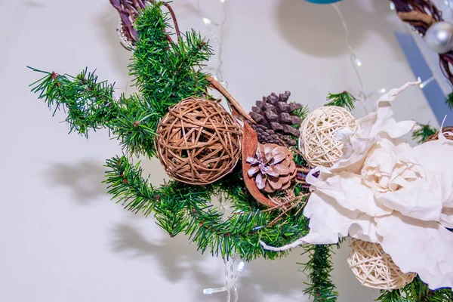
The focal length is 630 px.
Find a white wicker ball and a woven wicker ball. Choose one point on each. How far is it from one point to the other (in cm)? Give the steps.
White wicker ball: at (376, 266), depth ≈ 56.8 cm
Woven wicker ball: at (198, 141), depth ≈ 55.7 cm
Difference across the image ≈ 19.5 cm
Depth difference = 56.8 - 55.7 = 1.1 cm
Straight-line distance = √(difference across the image² + depth difference²) = √(19.5² + 1.1²) = 19.5 cm
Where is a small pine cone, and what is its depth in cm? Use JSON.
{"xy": [272, 167], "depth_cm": 57.5}
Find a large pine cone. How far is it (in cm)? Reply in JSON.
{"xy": [276, 120], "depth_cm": 61.0}
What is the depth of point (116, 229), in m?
0.69
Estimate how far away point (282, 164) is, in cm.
58.1
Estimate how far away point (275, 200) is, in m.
0.59
